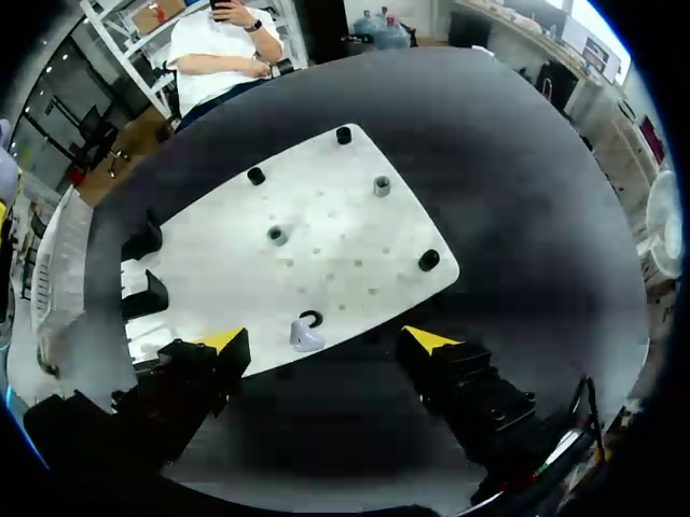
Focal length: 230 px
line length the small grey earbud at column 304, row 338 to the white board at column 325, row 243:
7cm
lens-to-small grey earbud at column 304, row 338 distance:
10cm
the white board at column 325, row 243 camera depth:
15cm
